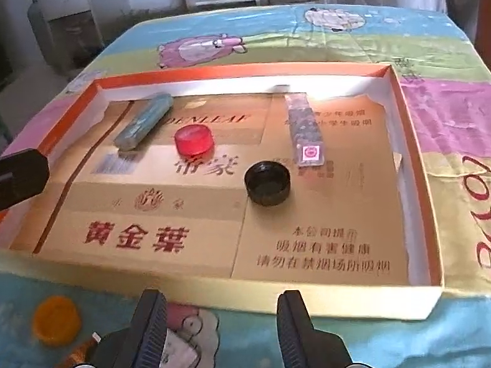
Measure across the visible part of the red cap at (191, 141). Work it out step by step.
Actual span: about 2.9 cm
Edge pixels: (176, 145), (212, 136)
Apparent span = sqrt((212 - 176)^2 + (145 - 136)^2) = 37 px
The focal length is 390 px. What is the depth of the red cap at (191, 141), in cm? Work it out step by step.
Depth = focal length * actual span / apparent span = 390 * 2.9 / 37 = 30.6 cm
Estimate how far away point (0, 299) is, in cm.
23.3
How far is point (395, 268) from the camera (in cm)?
20.2
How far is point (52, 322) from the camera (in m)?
0.206
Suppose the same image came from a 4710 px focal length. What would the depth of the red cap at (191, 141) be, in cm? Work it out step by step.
Depth = focal length * actual span / apparent span = 4710 * 2.9 / 37 = 369.2 cm
